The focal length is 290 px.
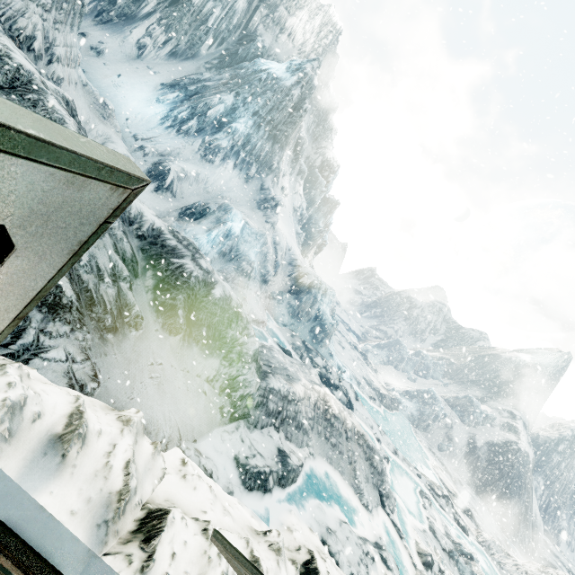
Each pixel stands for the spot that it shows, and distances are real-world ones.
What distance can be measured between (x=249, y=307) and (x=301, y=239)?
19.8 meters

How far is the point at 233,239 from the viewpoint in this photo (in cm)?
2002

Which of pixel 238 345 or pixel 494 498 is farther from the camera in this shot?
pixel 494 498

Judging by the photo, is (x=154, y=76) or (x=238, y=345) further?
(x=154, y=76)

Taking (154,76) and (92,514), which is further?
(154,76)

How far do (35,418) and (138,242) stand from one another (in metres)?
6.96

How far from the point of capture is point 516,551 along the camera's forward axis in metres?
38.7

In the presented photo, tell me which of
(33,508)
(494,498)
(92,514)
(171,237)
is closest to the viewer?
(33,508)

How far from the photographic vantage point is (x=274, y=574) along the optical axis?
6.60 meters

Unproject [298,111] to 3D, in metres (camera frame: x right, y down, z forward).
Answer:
(1.11, -17.43, 28.53)

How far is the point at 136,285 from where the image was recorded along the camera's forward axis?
961 centimetres

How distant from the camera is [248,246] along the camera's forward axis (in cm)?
2122

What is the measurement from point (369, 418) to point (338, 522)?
613 inches

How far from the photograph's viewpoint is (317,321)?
29094 millimetres

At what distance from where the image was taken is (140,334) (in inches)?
349

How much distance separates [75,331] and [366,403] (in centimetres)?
2991

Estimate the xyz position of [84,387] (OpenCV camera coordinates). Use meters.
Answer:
(-4.63, 2.28, 6.54)

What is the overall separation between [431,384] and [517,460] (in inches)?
690

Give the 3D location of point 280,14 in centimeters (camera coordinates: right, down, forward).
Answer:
(-77, -3097, 3266)

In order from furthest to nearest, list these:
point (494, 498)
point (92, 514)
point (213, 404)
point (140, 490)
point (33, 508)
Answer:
point (494, 498) → point (213, 404) → point (140, 490) → point (92, 514) → point (33, 508)

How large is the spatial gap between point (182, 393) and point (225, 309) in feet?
13.2

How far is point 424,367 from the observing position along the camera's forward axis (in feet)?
205

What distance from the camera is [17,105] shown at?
793 millimetres
